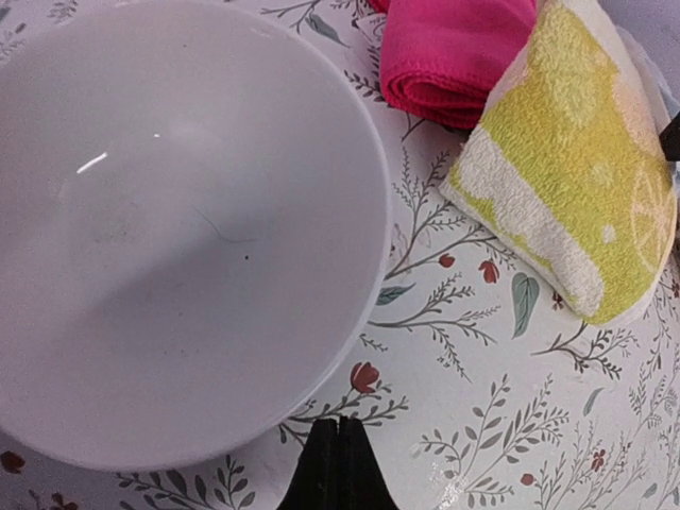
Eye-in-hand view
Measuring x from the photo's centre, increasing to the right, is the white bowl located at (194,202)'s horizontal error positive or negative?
Negative

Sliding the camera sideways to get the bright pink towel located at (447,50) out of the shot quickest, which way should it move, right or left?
Left

